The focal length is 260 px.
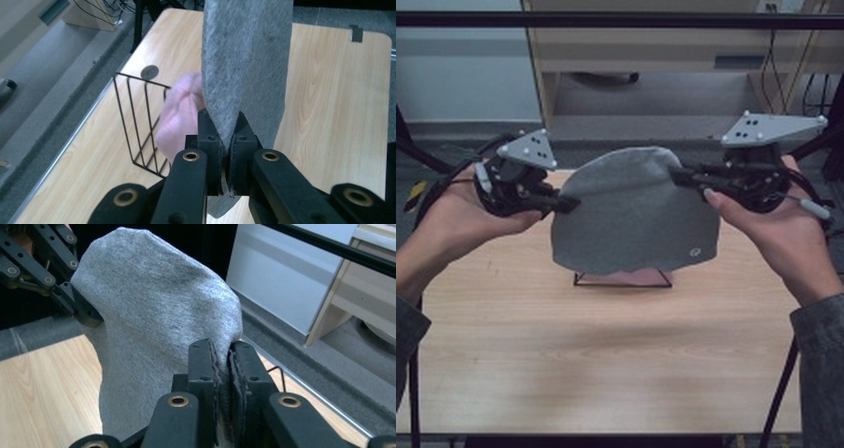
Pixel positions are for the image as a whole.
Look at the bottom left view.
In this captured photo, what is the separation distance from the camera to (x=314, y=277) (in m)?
1.39

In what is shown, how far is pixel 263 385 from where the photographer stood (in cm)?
7.7

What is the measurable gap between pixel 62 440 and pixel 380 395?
4.896 ft

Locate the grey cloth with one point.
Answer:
(154,309)

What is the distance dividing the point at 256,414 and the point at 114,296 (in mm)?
124

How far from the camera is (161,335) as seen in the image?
0.13 m

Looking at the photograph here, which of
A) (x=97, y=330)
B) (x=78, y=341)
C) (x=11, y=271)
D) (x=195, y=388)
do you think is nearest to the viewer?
(x=195, y=388)

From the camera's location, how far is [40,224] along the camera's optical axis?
19.7cm

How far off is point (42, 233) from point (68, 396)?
1.223 feet

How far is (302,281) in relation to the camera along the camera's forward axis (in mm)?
1455

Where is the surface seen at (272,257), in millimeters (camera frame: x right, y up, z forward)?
(451, 471, 1556)

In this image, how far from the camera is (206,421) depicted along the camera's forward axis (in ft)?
0.26

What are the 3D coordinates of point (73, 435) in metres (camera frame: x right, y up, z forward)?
(-0.211, -0.170, 0.427)

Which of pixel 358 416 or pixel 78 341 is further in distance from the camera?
pixel 358 416

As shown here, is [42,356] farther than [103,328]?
Yes

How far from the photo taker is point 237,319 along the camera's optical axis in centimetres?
11.9

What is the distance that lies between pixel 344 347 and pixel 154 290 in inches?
69.00

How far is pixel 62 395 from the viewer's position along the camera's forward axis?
48.7 centimetres
